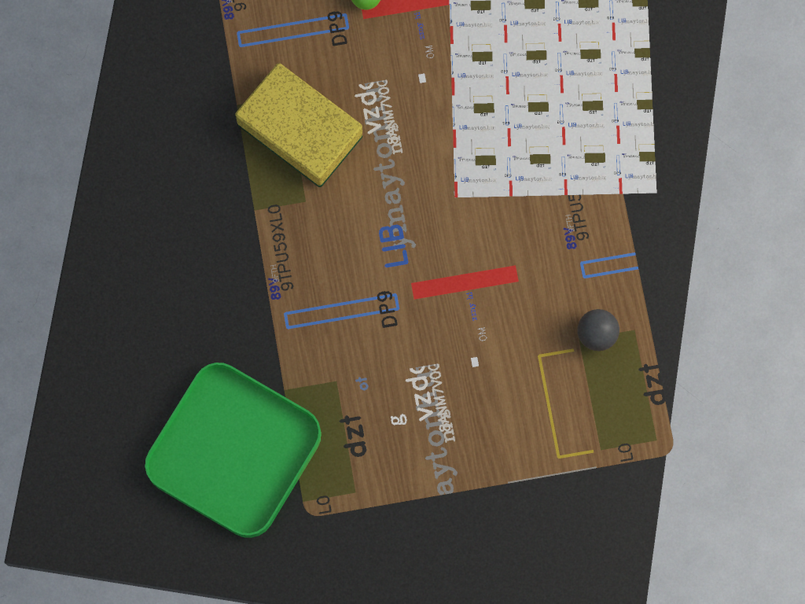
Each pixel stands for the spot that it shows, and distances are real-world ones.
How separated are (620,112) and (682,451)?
0.777 meters

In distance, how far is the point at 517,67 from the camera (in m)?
2.606

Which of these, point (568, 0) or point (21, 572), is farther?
point (21, 572)

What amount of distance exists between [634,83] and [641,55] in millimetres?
33

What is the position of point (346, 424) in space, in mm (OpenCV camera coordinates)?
(-57, 124, 2517)

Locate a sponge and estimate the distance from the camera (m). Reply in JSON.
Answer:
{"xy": [299, 125], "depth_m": 2.554}

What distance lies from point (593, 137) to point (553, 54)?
9.9cm

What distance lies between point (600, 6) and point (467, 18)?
141 millimetres

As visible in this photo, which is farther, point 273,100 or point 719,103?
point 719,103

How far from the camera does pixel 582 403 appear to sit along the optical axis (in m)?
2.521

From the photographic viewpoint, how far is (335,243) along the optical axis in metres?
2.562

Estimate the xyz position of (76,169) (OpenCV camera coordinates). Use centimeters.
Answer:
(-44.0, -17.9, 334.3)

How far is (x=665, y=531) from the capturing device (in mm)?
3223

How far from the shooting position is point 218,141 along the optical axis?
2589 millimetres

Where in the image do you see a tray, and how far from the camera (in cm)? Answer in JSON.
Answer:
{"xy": [233, 450], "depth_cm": 250.8}

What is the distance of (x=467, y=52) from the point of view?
261.0 cm

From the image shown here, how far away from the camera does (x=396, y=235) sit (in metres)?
2.564

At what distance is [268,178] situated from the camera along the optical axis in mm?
2579
